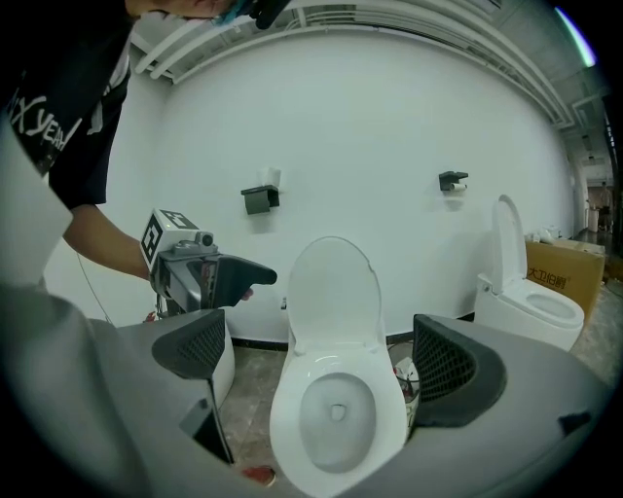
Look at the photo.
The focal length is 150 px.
<question>Tell me which of the spot at [365, 177] and the raised cover near [331, 285] is more distant from the lens.
(1) the spot at [365, 177] (2) the raised cover near [331, 285]</question>
<answer>1</answer>
<question>What's the 3D distance the raised cover near [331, 285] to the spot at [285, 366]?
(1) 62.7 cm (2) 35.0 cm</question>
<answer>2</answer>
<question>What's the range from the camera to the spot at [285, 366]?
(1) 9.6 cm (2) 95.3 cm (3) 20.6 cm (4) 44.3 cm</question>
<answer>4</answer>
<question>From the spot at [261, 257], how far is the spot at [298, 144]?
(1) 48.6 cm (2) 70.2 cm</question>
<answer>2</answer>
<question>Does the gap between the lens and the spot at [289, 172] exceed 100 cm?
(1) Yes (2) No</question>
<answer>2</answer>
<question>Which of the spot at [298, 144] and the spot at [182, 192] is at the front, depth-wise?
(1) the spot at [298, 144] (2) the spot at [182, 192]</question>
<answer>1</answer>
<question>If you stretched a string from the spot at [289, 172] straight to the spot at [182, 192], how long would it be?
(1) 58.5 cm (2) 181.0 cm (3) 124.2 cm (4) 85.2 cm</question>
<answer>4</answer>
<question>Depth reading at the spot at [261, 257]?
(1) 129.9 cm (2) 194.4 cm (3) 58.0 cm (4) 86.8 cm</question>
<answer>4</answer>
